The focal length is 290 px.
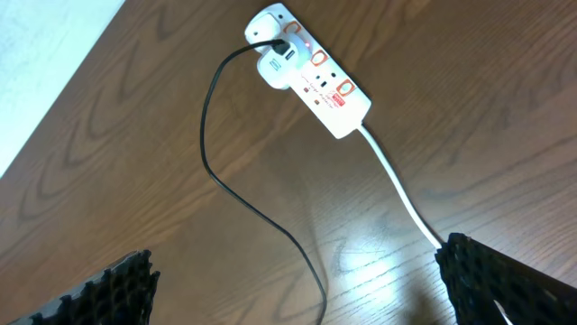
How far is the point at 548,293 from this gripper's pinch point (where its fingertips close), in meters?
0.065

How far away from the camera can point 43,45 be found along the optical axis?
18.28 inches

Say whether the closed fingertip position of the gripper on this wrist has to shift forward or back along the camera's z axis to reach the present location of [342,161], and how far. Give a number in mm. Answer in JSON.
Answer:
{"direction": "forward", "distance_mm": 327}

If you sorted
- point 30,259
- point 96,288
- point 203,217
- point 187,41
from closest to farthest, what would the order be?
point 96,288 → point 187,41 → point 203,217 → point 30,259

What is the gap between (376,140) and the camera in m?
0.404

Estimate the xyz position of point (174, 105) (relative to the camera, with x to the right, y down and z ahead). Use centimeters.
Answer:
(-18.7, -9.4, 49.0)

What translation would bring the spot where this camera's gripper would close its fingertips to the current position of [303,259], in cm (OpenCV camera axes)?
(2.8, 12.0, 36.5)

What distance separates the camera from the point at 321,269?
0.452 meters

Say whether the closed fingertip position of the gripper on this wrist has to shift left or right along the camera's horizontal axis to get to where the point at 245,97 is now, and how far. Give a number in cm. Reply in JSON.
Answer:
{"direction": "left", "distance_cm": 6.2}

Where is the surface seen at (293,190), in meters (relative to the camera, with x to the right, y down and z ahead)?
(0.012, 0.044, 0.449)

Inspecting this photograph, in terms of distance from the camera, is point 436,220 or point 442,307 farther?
point 436,220

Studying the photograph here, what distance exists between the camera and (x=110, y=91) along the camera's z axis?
52.5 centimetres

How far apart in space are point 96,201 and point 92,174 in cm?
5.4

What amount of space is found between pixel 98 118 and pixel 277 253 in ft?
1.349

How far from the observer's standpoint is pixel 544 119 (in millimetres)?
345

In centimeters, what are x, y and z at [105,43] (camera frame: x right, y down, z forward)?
(-32.1, -20.8, 51.6)

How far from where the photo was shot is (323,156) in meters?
0.429

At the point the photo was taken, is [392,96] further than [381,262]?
No

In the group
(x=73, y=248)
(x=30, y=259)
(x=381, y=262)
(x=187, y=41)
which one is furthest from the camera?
(x=30, y=259)

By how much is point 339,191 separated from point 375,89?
5.96 inches

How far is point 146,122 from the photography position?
0.511 meters

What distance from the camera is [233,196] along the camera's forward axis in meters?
0.476

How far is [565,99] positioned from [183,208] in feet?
1.825

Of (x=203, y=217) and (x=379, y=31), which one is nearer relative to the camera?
(x=379, y=31)

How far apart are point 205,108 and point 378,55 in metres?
0.269

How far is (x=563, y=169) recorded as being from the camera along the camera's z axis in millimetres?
346

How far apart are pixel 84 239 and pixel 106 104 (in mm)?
285
